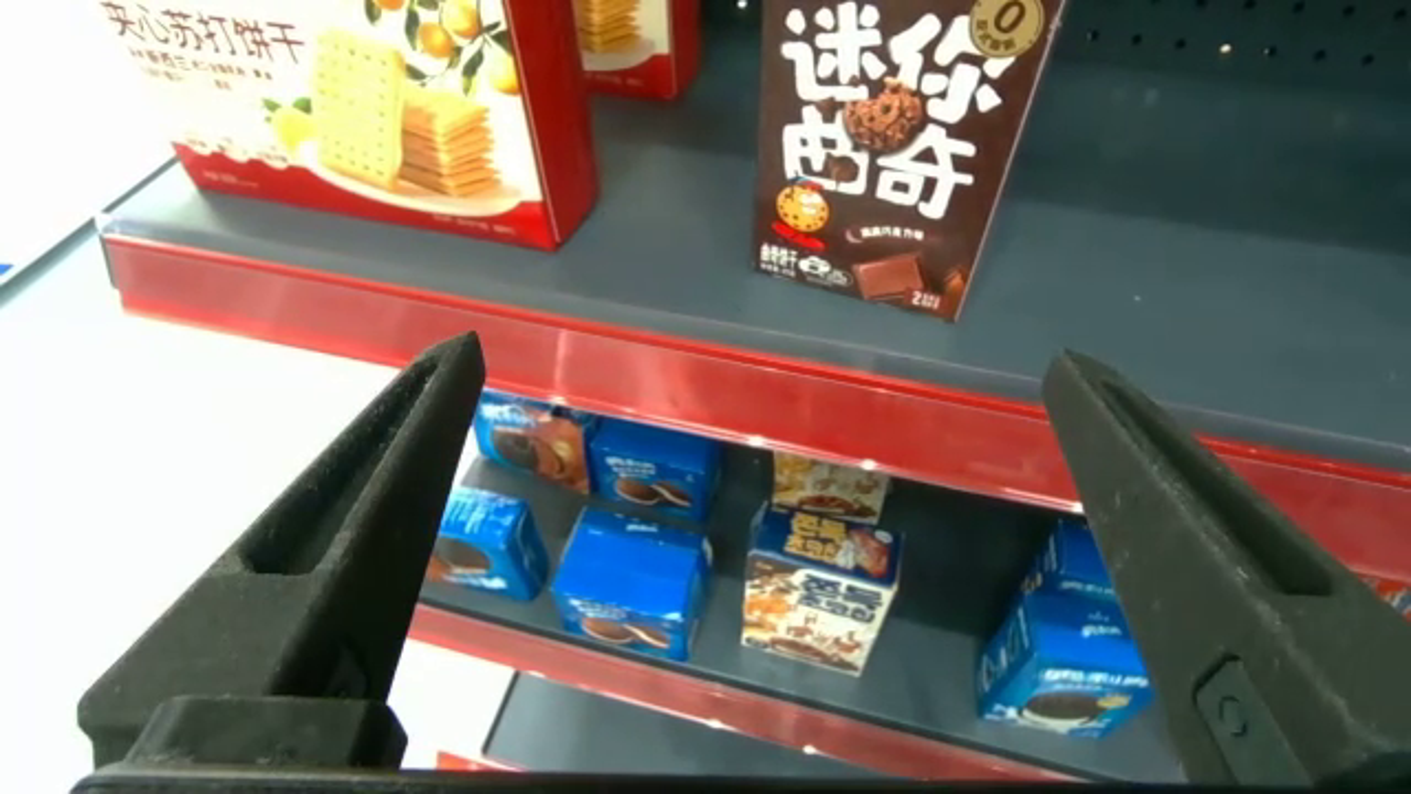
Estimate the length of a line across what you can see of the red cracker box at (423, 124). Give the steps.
Real span ≈ 18.2 cm
Edge pixels: (177, 124), (589, 124)
Apparent span = 589 − 177 = 412 px
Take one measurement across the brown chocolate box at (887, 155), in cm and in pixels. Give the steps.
Real span ≈ 8.2 cm
Edge pixels: (762, 150), (1009, 160)
Apparent span = √((1009 − 762)² + (160 − 150)²) = 247 px
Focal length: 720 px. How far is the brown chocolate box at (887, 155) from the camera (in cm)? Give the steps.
Distance = focal length × real span / apparent span = 720 × 8.2 / 247 = 23.9 cm
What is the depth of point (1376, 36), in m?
0.409
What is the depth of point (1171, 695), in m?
0.094
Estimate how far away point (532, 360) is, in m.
0.305
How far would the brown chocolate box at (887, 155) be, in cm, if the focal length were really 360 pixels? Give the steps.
Distance = focal length × real span / apparent span = 360 × 8.2 / 247 = 12.0 cm
